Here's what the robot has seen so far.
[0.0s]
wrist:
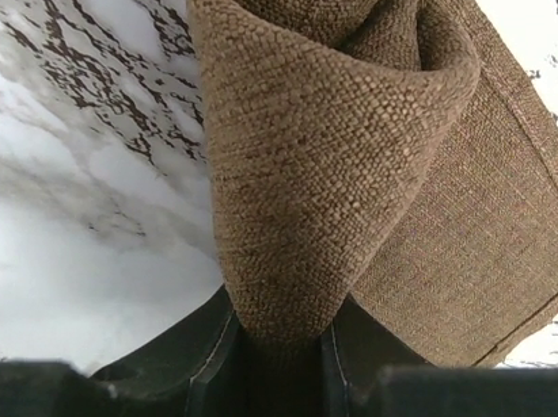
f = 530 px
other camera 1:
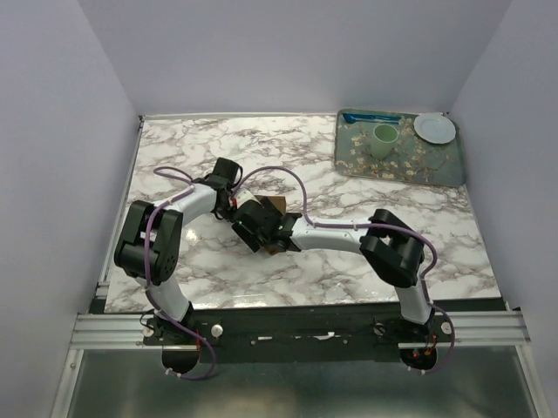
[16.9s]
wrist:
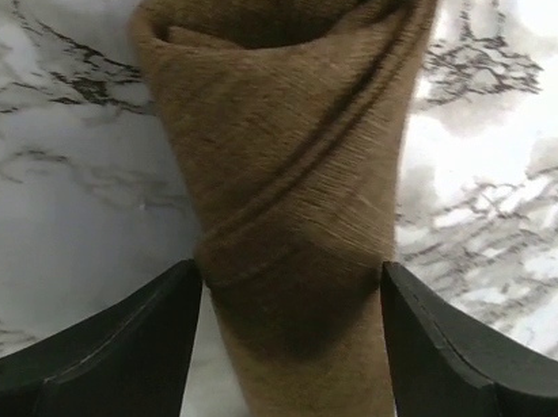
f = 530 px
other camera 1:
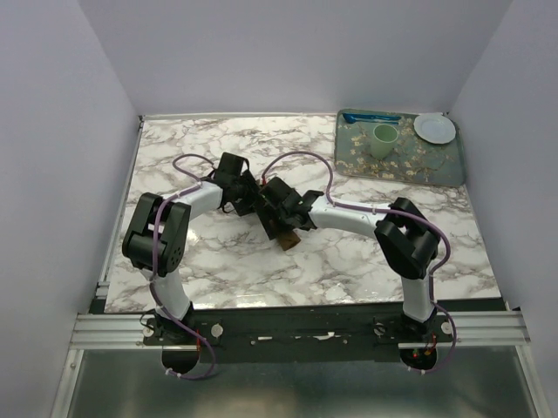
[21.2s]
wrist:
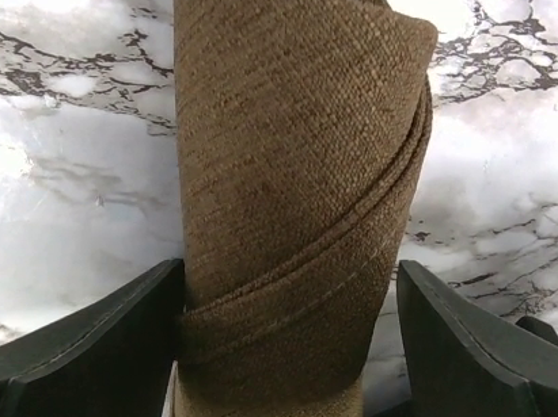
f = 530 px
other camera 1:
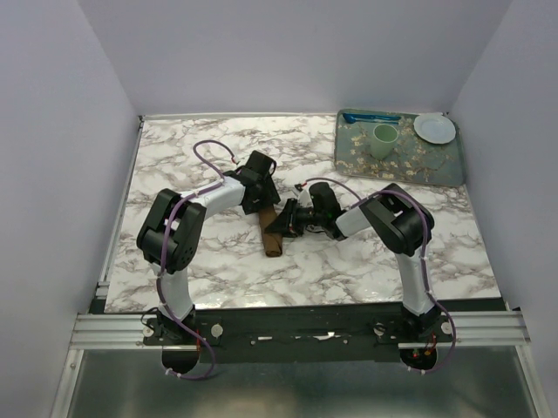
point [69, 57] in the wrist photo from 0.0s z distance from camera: 11 centimetres
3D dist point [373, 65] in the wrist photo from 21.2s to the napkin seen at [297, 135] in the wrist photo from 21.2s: 2 centimetres
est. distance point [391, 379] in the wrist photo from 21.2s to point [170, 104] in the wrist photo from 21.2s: 13 centimetres
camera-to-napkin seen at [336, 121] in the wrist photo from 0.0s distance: 9 centimetres
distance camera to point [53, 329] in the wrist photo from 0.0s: 15 centimetres
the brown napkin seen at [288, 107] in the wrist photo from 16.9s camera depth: 11 centimetres
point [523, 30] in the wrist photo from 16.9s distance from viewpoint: 18 centimetres
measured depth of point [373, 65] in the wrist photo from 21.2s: 11 centimetres
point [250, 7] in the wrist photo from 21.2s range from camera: 10 centimetres
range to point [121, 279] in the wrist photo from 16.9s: 15 centimetres
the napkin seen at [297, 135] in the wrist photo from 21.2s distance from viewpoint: 11 centimetres
